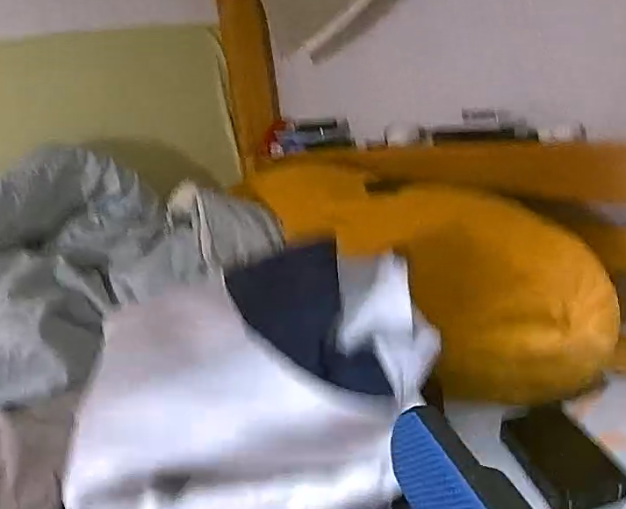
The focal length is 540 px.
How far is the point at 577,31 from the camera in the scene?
2.050 feet

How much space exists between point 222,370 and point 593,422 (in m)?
0.391

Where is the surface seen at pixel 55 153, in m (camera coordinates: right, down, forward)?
(-0.466, -0.190, 0.902)

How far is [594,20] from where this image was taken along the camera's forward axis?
594 mm

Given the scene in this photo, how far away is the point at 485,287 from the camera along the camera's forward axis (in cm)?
49.3

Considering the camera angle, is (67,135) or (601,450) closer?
(601,450)

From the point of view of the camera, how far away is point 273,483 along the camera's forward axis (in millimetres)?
264

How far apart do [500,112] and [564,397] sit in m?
0.455

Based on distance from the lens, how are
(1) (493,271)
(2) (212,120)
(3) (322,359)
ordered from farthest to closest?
(2) (212,120)
(1) (493,271)
(3) (322,359)

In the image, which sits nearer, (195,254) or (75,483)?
(75,483)

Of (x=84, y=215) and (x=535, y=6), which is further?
(x=84, y=215)

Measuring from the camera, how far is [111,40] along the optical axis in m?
1.029

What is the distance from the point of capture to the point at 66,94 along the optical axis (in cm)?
98.4

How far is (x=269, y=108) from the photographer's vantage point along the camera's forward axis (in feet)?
3.976

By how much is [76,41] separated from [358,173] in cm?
65.0

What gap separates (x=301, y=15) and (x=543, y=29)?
48.0 cm

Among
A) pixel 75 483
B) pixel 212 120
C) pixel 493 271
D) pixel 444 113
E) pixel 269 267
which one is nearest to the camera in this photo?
pixel 75 483

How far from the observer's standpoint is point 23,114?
3.062 ft

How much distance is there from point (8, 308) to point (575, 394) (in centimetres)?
69.5

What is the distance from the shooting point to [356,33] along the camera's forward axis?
0.975m

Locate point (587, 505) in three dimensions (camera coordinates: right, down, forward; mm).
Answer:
(217, 177, 334)

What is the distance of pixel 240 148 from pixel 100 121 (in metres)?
0.323

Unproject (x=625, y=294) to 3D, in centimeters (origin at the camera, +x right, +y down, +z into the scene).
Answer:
(38.3, 4.6, 57.1)
